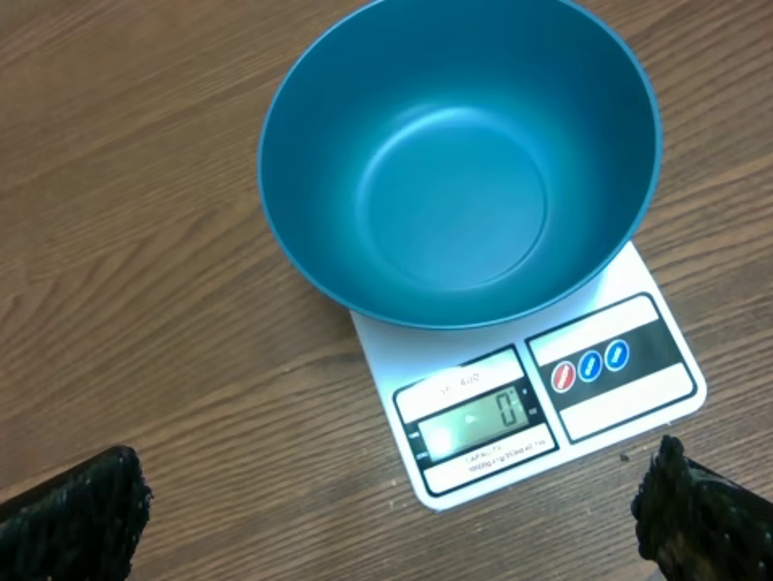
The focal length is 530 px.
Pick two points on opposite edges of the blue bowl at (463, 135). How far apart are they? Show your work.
Actual span ≈ 16.6 cm
Edge pixels: (259, 164), (658, 164)
Span in pixels = 658 - 259 = 399 px
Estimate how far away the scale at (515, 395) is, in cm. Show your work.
Actual span ≈ 15.2 cm
Edge pixels: (387, 416), (669, 310)
Span in pixels = √((669 - 387)² + (416 - 310)²) = 301 px
Depth = focal length × actual span / span in pixels = 530 × 15.2 / 301 = 26.8 cm
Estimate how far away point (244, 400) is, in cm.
30.3
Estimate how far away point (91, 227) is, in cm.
36.0
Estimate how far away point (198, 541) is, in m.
0.282
